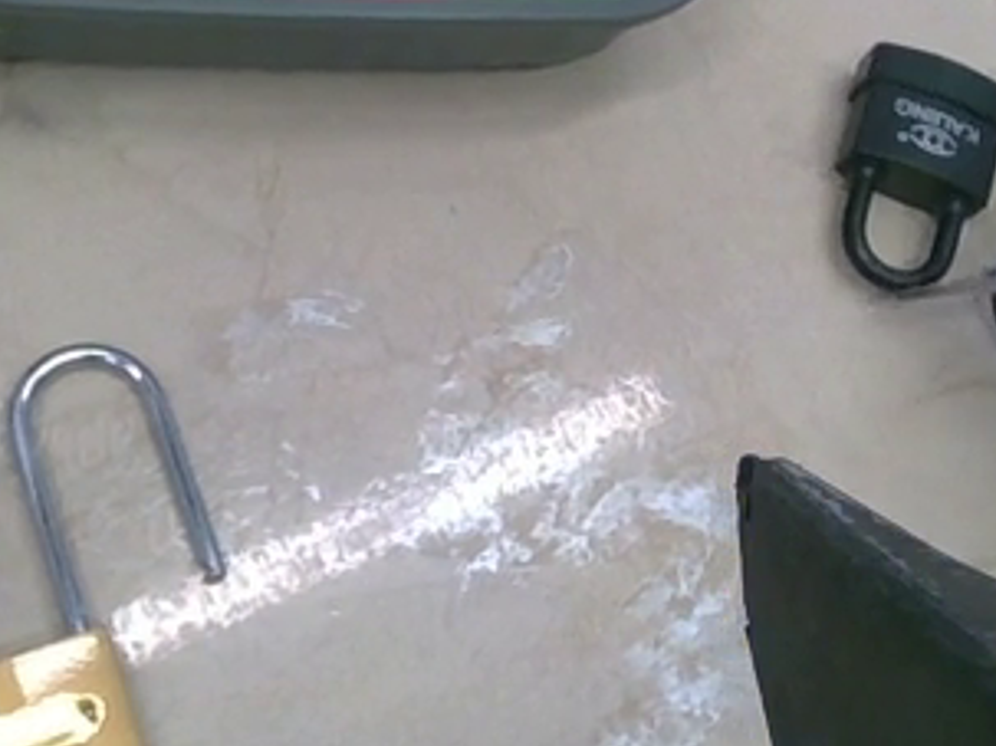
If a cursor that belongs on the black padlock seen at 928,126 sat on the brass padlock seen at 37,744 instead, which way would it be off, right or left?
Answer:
Left
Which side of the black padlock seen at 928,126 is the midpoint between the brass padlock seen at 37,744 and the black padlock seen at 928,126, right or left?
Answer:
Left
